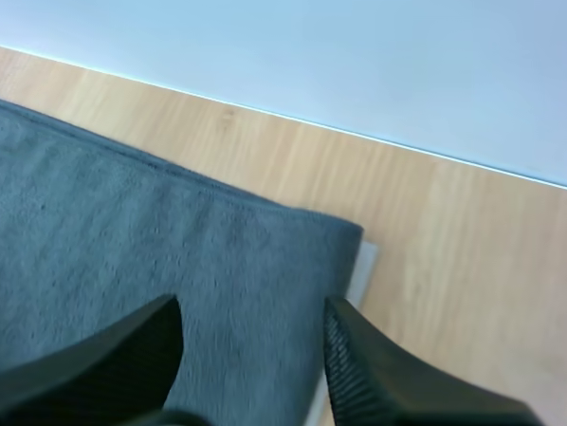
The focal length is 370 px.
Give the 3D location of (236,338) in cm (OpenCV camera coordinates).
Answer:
(-2.4, 6.4, 18.9)

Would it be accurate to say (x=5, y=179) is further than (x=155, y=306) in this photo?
Yes

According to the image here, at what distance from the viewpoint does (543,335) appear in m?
0.156

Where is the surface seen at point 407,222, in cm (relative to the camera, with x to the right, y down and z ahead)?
(6.3, 0.5, 18.6)

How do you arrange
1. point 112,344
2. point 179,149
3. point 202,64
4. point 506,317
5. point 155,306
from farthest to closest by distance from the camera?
point 179,149 > point 202,64 > point 506,317 > point 155,306 > point 112,344

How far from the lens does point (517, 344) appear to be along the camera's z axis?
0.158m

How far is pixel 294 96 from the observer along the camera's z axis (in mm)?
198

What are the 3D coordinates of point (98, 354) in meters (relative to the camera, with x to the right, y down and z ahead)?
(-0.041, 0.032, 0.083)

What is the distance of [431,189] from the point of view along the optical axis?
18.7 cm

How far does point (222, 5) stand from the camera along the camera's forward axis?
0.497 ft

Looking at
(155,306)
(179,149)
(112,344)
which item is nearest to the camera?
(112,344)

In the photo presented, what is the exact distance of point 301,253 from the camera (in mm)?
194

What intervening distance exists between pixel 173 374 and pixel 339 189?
0.123 metres

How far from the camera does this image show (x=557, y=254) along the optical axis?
16.4 cm

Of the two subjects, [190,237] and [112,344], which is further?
[190,237]

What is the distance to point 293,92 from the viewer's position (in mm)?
194

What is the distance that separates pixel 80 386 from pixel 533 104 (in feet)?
0.535

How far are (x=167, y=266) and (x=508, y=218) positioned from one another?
0.181m

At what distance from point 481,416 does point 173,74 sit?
236 mm

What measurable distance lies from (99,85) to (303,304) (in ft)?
0.716

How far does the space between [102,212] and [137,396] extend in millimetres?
163

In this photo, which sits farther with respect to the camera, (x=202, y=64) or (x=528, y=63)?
(x=202, y=64)

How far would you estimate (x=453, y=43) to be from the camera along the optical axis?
0.121m
